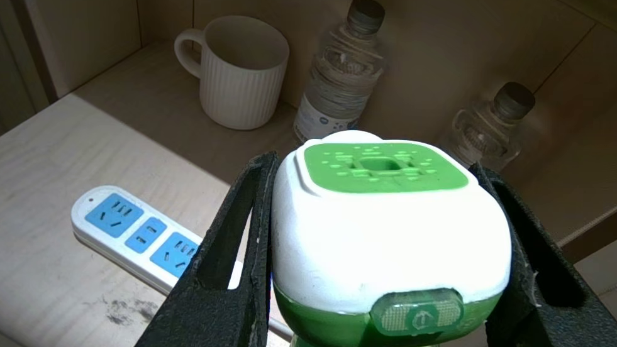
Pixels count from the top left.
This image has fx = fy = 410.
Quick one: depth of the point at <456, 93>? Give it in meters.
The point at <456, 93> sits about 0.406 meters away.
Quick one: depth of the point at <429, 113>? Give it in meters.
The point at <429, 113> sits about 0.438 meters away.
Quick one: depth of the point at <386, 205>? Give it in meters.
The point at <386, 205> sits about 0.077 meters away.
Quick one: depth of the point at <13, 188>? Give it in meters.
The point at <13, 188> sits about 0.385 meters away.
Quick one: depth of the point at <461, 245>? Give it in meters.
The point at <461, 245> sits about 0.074 meters away.
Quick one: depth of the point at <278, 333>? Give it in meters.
The point at <278, 333> sits about 0.347 meters away.
